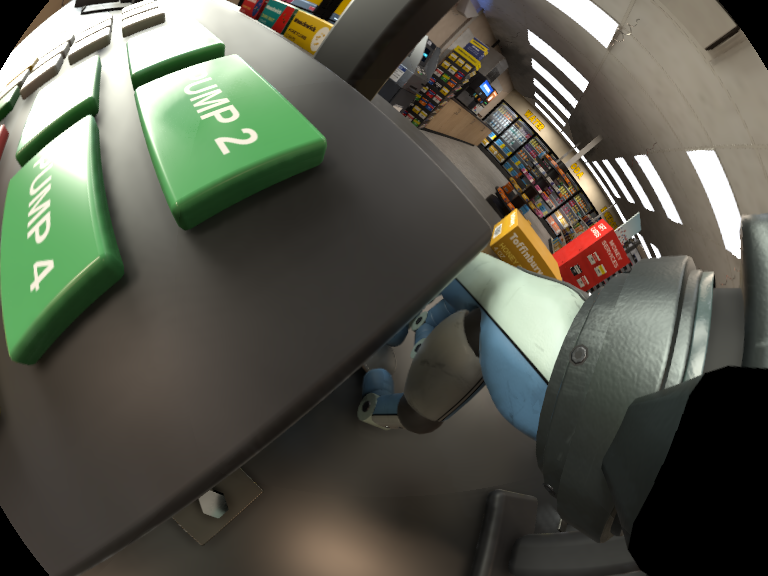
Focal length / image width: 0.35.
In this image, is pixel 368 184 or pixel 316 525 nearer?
pixel 368 184

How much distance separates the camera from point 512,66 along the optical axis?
176.97 inches

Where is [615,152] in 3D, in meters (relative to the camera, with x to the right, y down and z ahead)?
(4.317, -2.527, 3.153)

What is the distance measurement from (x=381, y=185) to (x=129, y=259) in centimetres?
5.9

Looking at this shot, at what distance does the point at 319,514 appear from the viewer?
0.282ft

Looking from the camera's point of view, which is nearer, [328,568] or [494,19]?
[328,568]

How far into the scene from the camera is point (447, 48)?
329.3cm

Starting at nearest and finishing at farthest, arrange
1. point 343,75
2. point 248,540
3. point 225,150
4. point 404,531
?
1. point 225,150
2. point 248,540
3. point 404,531
4. point 343,75

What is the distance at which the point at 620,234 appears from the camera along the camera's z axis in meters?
1.84

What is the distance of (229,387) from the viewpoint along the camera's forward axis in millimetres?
36

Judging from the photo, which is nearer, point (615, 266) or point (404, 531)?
point (404, 531)

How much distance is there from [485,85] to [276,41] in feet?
20.37

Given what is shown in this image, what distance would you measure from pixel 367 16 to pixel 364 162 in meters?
0.17

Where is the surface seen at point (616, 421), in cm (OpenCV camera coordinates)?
(3.2, 1.8, 2.3)

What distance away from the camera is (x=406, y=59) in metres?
2.44

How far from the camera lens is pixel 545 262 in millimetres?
338

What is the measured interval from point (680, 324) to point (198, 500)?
0.467ft

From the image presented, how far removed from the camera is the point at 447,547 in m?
0.10

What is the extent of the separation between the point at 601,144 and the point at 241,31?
20.952 ft

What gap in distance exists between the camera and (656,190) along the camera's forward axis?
2370 mm

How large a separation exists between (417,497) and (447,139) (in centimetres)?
651.8

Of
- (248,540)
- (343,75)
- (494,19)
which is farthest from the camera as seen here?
(494,19)

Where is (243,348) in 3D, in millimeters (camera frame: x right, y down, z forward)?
(-23, 10, 39)
